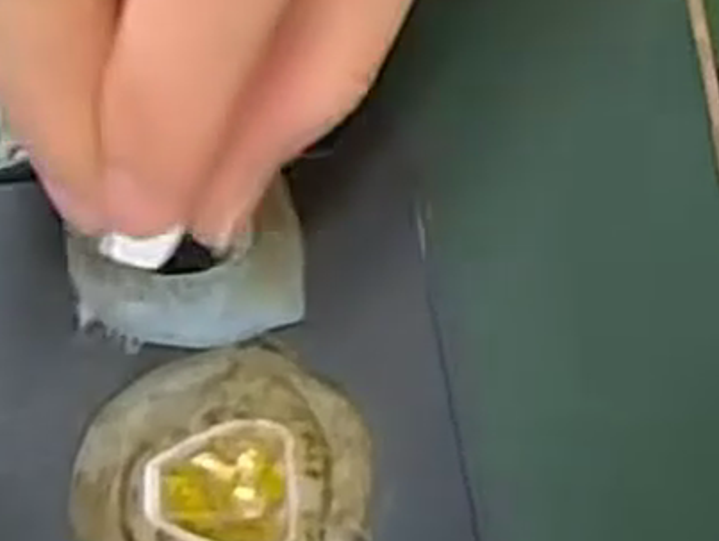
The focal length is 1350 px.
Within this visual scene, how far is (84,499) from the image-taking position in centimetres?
19.2

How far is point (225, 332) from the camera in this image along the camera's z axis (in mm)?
203

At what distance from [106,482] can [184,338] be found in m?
0.025

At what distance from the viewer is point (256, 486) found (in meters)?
0.191

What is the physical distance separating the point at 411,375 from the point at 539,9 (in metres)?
0.087

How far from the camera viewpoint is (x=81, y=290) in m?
0.202

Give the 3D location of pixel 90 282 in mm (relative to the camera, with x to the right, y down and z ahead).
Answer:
(-41, 2, 202)

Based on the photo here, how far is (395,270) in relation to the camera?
0.971 feet

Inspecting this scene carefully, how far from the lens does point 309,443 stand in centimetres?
19.2

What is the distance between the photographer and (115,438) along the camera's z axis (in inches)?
7.62

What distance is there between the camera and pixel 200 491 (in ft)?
0.625

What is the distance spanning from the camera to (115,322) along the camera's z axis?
0.661 ft

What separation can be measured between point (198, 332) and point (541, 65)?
0.135 meters

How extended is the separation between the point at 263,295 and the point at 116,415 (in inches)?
1.12

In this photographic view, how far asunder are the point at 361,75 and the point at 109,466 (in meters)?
0.066

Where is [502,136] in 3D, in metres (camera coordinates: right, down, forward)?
(0.032, -0.030, 0.305)

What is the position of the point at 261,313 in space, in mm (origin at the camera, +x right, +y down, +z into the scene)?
(-15, 7, 205)

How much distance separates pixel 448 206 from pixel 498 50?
0.120 ft
